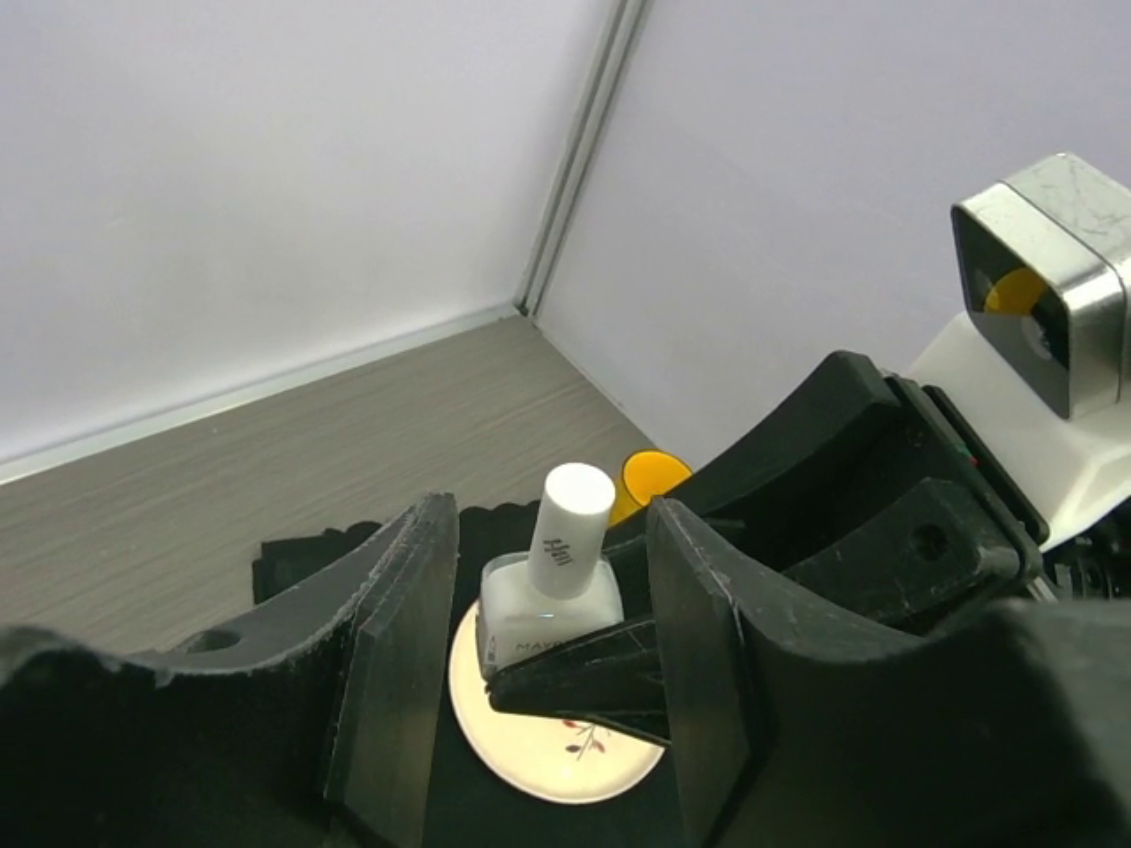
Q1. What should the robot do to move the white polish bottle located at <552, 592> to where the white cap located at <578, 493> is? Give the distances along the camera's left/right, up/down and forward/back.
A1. Right by 0.6 centimeters, up by 2.5 centimeters, back by 1.5 centimeters.

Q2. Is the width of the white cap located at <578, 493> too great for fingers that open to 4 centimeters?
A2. No.

